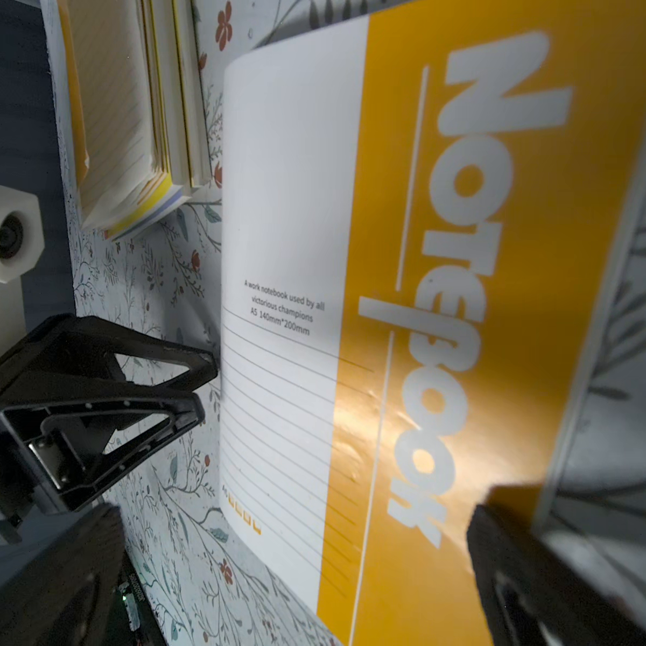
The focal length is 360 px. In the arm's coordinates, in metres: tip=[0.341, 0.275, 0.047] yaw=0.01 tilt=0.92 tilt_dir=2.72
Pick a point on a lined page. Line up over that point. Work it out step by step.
Lined page: at (105, 23)
Spot straight below the gripper: (381, 477)
Gap right in the picture ≈ -0.153 m
Gap up in the picture ≈ 0.179 m
Picture right, in the arm's axes = (cos(yaw), sin(yaw)) = (cos(0.01), sin(0.01)) = (1.000, 0.010)
Picture up, in the arm's axes = (-sin(yaw), cos(yaw)) = (-0.010, 1.000)
Move = gap right × picture right + gap up × picture up = -0.153 × (1.000, 0.010) + 0.179 × (-0.010, 1.000) = (-0.155, 0.177) m
New position = tip + move = (0.341, 0.275) + (-0.155, 0.177) = (0.186, 0.452) m
Distance to move = √((-0.155)² + 0.177²) = 0.235 m
Lined up before moving (within 0.02 m)? 0.235 ≥ 0.02, so no
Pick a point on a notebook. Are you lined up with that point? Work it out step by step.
Notebook: at (439, 146)
Spot straight below the gripper: (381, 477)
Gap right in the picture ≈ 0.017 m
Gap up in the picture ≈ 0.090 m
Picture right, in the arm's axes = (cos(yaw), sin(yaw)) = (cos(0.01), sin(0.01)) = (1.000, 0.010)
Picture up, in the arm's axes = (-sin(yaw), cos(yaw)) = (-0.010, 1.000)
Move = gap right × picture right + gap up × picture up = 0.017 × (1.000, 0.010) + 0.090 × (-0.010, 1.000) = (0.016, 0.090) m
New position = tip + move = (0.341, 0.275) + (0.016, 0.090) = (0.357, 0.365) m
Distance to move = √(0.016² + 0.090²) = 0.091 m
Lined up (within 0.02 m)? 0.091 ≥ 0.02, so no
